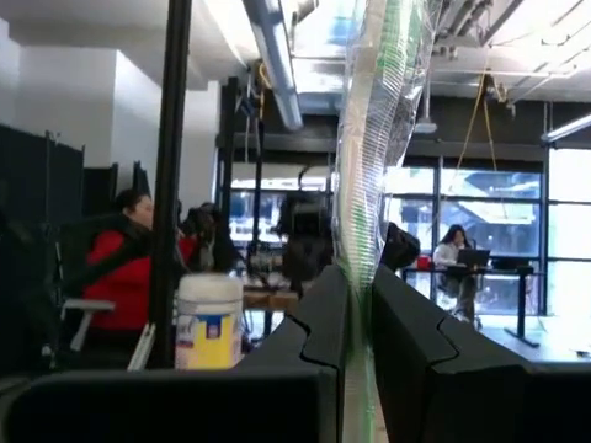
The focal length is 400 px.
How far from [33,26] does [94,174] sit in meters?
1.52

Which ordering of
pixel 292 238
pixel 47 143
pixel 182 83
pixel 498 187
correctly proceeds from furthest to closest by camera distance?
pixel 498 187 → pixel 47 143 → pixel 182 83 → pixel 292 238

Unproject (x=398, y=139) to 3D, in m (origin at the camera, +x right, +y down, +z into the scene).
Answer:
(0.026, -0.021, 0.099)

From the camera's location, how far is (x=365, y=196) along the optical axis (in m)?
0.10

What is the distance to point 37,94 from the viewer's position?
3780mm

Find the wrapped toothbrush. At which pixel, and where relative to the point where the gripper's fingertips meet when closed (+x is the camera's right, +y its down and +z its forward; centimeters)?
(361,266), offset (-0.3, -0.7, -1.3)

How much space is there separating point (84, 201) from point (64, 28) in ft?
5.51

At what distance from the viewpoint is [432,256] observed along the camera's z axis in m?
4.04

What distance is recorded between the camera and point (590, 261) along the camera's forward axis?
4244mm

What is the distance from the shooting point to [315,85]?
398.4 centimetres

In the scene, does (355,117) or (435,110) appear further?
(435,110)

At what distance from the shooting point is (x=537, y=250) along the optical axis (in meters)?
4.34

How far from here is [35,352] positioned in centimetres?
80.9

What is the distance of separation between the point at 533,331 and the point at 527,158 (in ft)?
6.25

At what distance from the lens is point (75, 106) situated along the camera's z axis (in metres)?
3.76

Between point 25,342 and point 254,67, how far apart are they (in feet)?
11.64

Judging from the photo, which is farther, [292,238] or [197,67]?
[197,67]

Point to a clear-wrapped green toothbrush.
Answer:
[366, 147]

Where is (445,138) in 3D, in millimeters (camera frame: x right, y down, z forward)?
(1696, -941, 4419)
